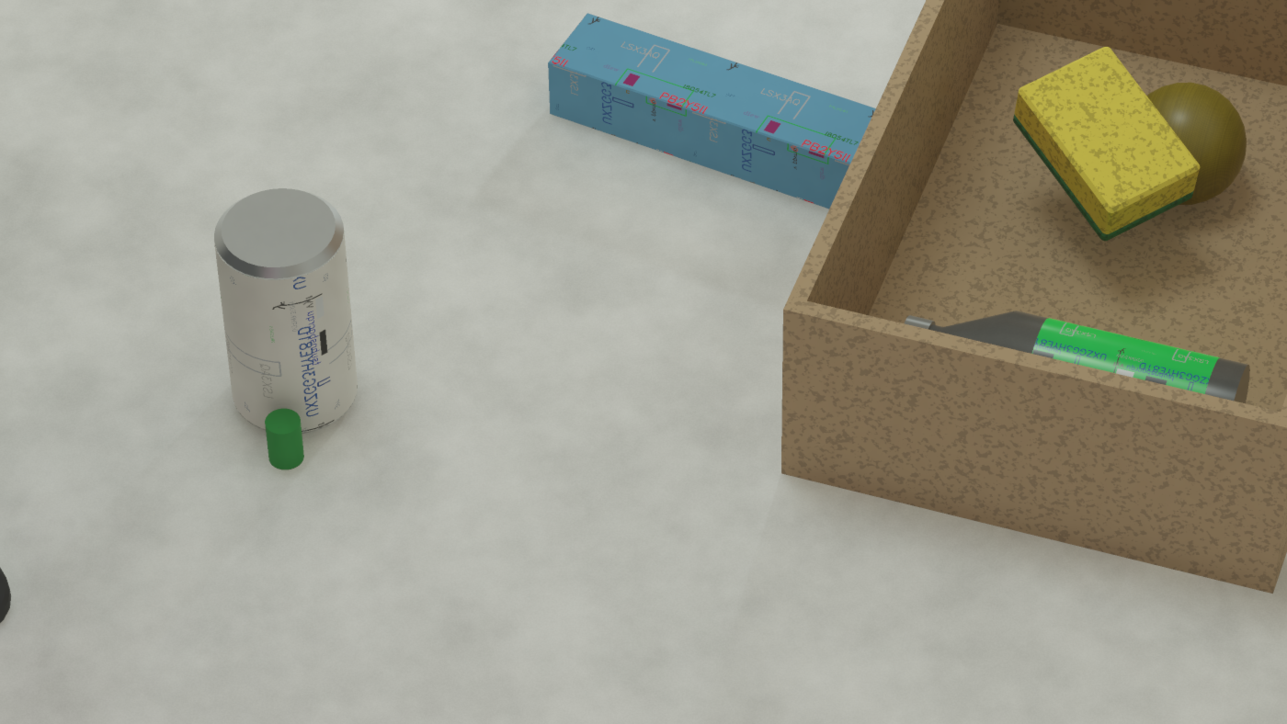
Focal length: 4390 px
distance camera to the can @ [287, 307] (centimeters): 222
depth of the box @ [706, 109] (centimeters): 241
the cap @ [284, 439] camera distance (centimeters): 226
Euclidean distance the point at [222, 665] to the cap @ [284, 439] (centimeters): 14
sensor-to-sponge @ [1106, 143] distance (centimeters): 233
